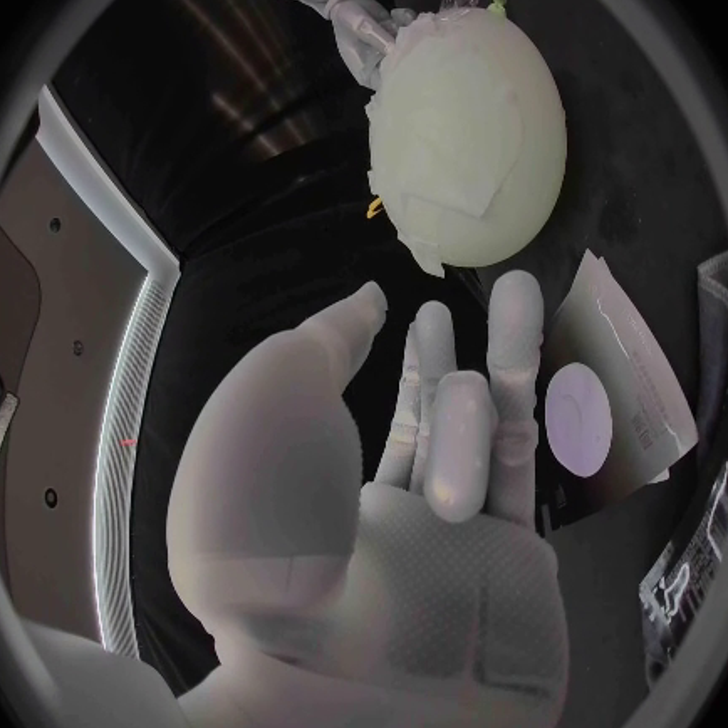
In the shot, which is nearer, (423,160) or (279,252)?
(423,160)

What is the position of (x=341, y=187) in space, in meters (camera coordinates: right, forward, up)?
(-0.127, 1.183, 0.827)

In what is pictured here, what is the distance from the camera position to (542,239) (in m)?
0.182

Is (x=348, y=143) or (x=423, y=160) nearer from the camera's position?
(x=423, y=160)

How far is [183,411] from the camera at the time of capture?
90.3cm

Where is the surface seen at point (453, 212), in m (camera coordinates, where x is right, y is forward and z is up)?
(0.057, 0.128, 0.078)

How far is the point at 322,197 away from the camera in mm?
1194

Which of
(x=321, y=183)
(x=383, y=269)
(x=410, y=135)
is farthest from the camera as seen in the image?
(x=321, y=183)

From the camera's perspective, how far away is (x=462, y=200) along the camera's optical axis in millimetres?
119

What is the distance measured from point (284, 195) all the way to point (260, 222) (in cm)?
21.4

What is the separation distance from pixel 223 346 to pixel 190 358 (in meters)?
0.282

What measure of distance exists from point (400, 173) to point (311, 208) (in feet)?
4.126

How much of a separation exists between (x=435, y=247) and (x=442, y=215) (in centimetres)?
2.9

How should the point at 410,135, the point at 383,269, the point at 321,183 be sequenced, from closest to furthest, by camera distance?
1. the point at 410,135
2. the point at 383,269
3. the point at 321,183

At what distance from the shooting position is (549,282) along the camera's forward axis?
7.30 inches

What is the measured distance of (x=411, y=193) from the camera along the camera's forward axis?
0.133 m

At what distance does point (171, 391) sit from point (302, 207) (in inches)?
44.43

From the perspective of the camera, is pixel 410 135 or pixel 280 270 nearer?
pixel 410 135

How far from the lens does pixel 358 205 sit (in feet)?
3.641

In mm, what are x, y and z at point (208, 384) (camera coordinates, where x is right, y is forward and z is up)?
(-724, 916, -69)

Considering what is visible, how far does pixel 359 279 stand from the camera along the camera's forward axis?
910 mm

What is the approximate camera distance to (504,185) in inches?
4.07

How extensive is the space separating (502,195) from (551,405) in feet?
0.549
